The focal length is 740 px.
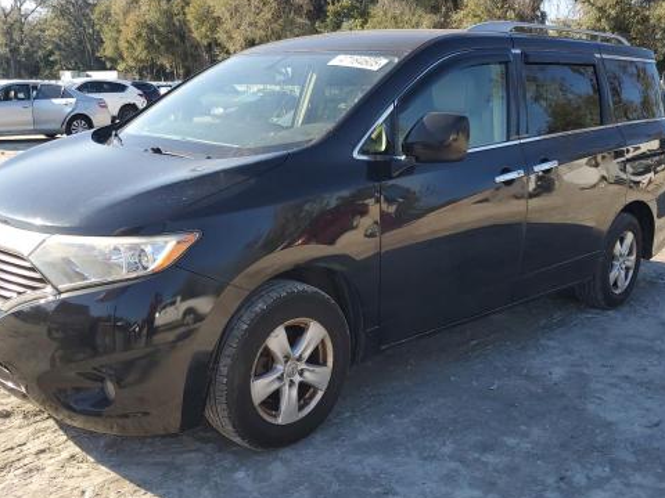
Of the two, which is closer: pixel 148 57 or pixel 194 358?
pixel 194 358

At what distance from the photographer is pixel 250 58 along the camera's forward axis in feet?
14.9

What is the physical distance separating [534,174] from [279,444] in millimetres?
2217

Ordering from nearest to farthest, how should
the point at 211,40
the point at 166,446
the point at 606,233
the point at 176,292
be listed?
the point at 176,292 → the point at 166,446 → the point at 606,233 → the point at 211,40

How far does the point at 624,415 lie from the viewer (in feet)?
12.5

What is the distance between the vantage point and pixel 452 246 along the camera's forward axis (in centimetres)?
388

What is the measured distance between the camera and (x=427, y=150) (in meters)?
3.49

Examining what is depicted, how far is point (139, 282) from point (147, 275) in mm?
40

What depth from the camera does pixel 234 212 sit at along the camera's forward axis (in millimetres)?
2988

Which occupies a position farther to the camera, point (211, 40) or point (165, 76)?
point (165, 76)

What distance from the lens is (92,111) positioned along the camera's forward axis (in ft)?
62.2

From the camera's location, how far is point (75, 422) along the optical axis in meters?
2.94

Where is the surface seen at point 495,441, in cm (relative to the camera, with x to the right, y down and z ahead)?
(78, 92, 351)

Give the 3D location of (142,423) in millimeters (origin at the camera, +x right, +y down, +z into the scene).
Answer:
(-762, 701, 2930)

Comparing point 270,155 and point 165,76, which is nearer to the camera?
point 270,155

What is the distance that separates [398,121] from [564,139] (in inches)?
61.0

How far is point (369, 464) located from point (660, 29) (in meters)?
32.5

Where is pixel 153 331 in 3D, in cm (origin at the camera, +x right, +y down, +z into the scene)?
(-68, 31, 279)

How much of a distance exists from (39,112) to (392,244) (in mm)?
16593

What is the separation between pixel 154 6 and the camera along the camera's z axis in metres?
55.0

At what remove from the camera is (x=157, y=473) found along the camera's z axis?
10.4 ft

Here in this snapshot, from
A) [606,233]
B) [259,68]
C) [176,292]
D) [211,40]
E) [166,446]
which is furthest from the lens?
[211,40]

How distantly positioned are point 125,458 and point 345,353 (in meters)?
1.10
